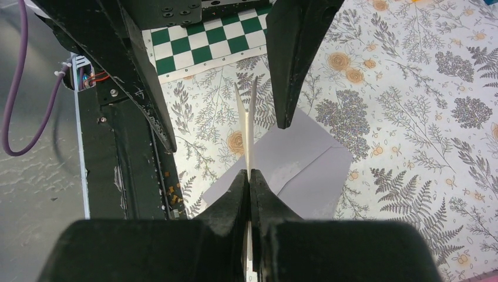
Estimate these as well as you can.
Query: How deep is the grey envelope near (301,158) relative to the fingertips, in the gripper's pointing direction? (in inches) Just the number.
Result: 6.5
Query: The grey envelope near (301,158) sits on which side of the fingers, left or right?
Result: right
